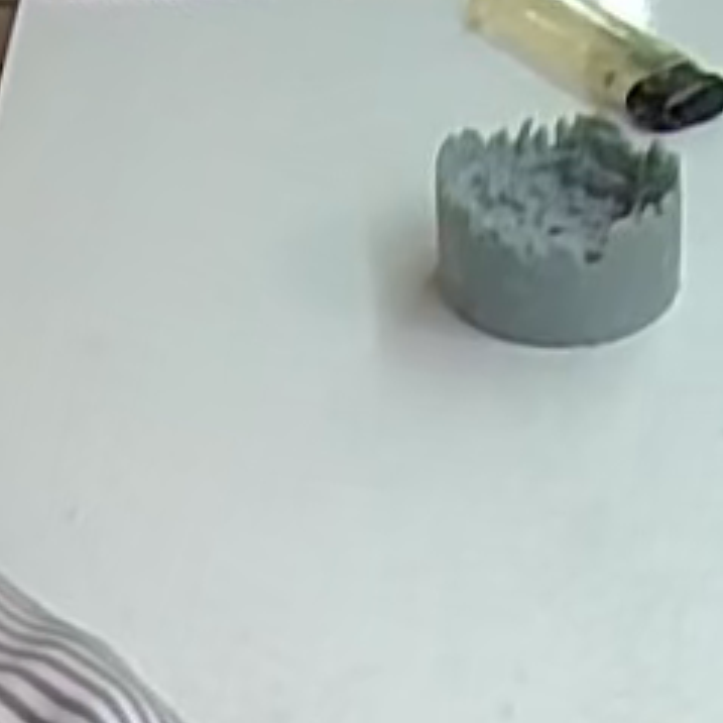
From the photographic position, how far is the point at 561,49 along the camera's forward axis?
430 mm

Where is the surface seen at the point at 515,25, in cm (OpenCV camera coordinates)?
(3.9, -8.4, 43.7)

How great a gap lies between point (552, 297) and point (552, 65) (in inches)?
4.46

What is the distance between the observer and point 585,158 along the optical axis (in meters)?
0.363

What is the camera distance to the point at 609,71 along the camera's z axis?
410mm

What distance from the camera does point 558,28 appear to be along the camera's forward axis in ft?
1.429

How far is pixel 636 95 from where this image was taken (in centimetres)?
40.7

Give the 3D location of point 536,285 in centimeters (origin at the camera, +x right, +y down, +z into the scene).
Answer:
(3.4, -1.5, 33.1)

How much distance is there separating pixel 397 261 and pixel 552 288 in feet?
0.150

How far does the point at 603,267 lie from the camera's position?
12.94 inches

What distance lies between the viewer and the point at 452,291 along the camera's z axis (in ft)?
1.133

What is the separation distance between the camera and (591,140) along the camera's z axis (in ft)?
1.189

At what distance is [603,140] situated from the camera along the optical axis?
0.361 meters

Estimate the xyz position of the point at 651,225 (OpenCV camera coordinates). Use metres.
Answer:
(0.056, -0.026, 0.329)
